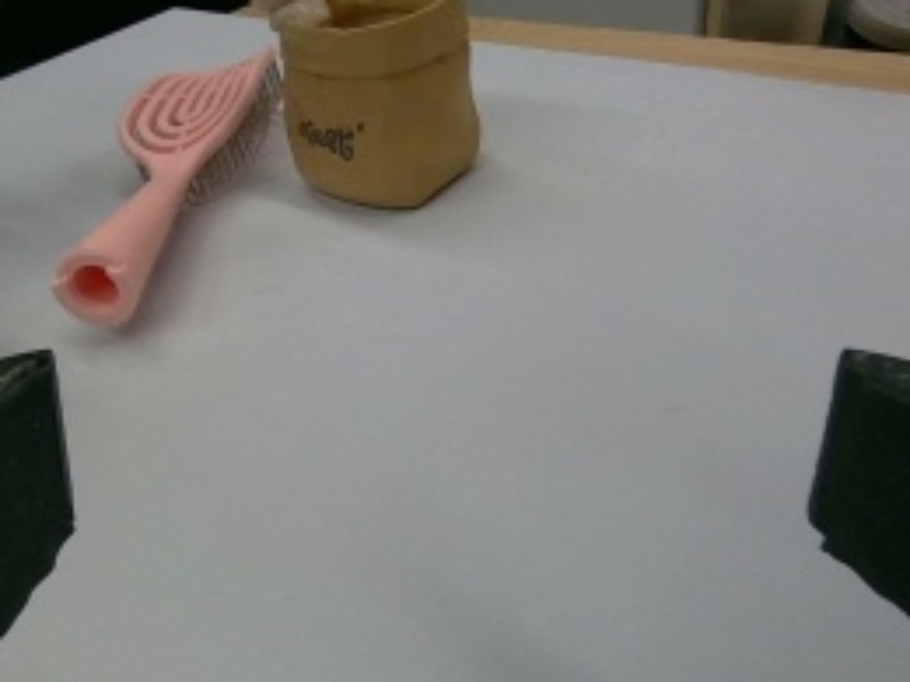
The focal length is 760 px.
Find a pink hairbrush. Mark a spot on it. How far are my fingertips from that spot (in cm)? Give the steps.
Where the fingertips would meet: at (429, 369), depth ≈ 11.2 cm
Pink hairbrush: at (194, 124), depth ≈ 35.7 cm
Ahead = object depth - fingertip depth = 35.7 - 11.2 = 24.5 cm
Right of the fingertips ≈ -9.1 cm
Down from the fingertips ≈ -10.1 cm
Straight-line distance = sqrt(ahead^2 + right^2 + down^2) = sqrt(24.5^2 + (-9.1)^2 + (-10.1)^2) = 28.0 cm
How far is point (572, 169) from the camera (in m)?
0.321
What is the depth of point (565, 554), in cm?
17.5
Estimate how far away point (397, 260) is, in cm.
28.8
